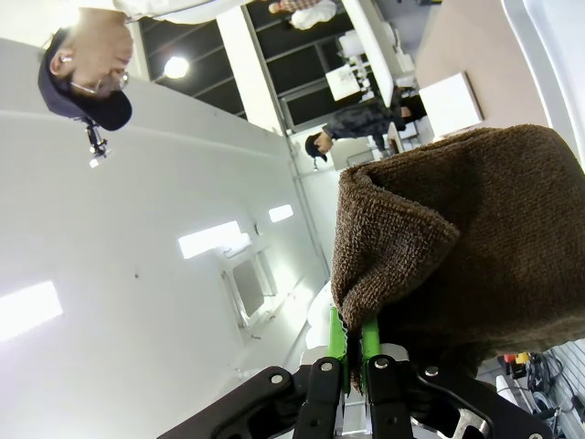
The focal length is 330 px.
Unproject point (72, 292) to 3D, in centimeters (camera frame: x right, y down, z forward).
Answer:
(-112.5, 32.7, 147.4)

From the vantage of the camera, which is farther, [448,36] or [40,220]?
[40,220]

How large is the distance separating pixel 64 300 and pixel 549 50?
1.925 meters

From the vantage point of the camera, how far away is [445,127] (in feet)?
2.008

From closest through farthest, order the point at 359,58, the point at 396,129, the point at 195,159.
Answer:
the point at 396,129, the point at 195,159, the point at 359,58

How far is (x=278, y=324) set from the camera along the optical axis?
145.86 inches

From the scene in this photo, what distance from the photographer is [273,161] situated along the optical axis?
517.8 centimetres

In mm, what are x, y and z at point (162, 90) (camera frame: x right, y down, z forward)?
(-1186, -1316, 2816)

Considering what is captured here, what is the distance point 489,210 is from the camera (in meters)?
0.122

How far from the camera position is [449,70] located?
2.072ft

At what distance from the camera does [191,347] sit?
7.390ft

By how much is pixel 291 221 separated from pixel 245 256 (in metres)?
1.826

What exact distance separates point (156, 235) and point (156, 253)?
0.458 feet

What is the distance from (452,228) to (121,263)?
208.4 cm

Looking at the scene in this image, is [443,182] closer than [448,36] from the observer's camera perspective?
Yes

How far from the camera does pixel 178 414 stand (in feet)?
6.182

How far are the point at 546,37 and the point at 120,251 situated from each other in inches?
84.67

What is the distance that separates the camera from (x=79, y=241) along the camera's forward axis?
5.282 ft

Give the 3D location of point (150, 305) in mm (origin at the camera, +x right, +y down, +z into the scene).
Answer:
(-893, 496, 2008)

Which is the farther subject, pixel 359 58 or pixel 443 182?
pixel 359 58

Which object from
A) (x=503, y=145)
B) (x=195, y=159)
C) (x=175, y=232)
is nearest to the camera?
(x=503, y=145)

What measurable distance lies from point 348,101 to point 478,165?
5.759 meters

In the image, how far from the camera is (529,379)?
76.4cm
